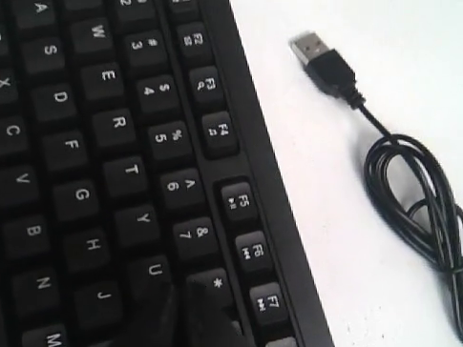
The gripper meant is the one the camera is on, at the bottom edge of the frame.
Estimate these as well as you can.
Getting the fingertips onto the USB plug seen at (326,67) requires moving 66 mm to the right, 60 mm up and 114 mm forward.
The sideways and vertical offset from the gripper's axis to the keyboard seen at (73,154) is 37 mm to the left and 33 mm up.
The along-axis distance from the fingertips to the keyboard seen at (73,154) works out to 66 mm.
